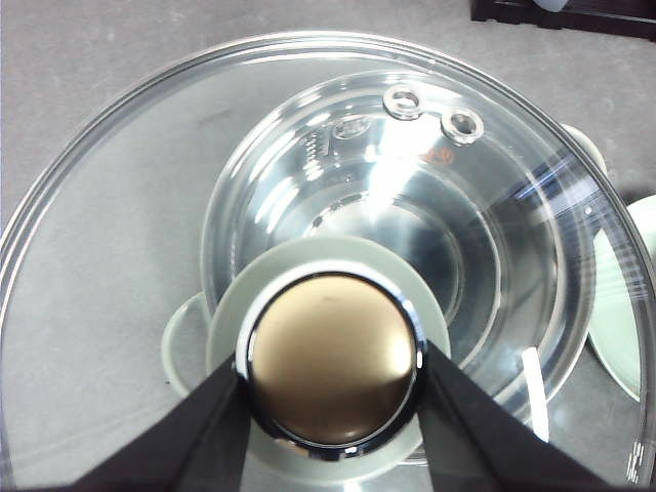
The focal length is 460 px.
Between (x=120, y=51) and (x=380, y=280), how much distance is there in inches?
18.08

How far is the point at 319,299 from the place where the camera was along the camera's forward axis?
10.7 centimetres

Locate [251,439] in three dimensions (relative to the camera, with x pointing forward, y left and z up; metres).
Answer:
(0.110, 0.021, -0.046)

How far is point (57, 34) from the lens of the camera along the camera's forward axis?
460 millimetres

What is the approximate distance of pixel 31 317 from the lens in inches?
15.83

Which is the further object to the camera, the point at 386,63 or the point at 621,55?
the point at 621,55

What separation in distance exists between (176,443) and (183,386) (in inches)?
8.47

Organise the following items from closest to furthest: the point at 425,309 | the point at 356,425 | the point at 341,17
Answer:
the point at 356,425 < the point at 425,309 < the point at 341,17

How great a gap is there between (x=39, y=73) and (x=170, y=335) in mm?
333

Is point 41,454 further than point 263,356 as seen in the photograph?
Yes

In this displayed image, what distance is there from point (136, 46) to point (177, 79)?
14.04 inches

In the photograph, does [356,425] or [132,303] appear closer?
[356,425]

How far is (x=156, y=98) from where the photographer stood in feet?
0.538

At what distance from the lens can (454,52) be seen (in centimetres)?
47.3

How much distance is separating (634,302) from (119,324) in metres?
0.382

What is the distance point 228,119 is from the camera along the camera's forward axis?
449 millimetres

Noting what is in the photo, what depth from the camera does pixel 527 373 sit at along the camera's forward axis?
0.751ft

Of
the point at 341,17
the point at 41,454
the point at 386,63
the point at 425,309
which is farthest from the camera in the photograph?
the point at 341,17

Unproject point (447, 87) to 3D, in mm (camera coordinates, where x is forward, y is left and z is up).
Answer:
(172, -39, 58)

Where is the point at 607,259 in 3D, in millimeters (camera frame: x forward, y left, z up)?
(181, -103, -6)

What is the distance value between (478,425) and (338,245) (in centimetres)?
5.5

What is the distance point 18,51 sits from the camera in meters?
0.454

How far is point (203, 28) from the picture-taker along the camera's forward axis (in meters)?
0.467
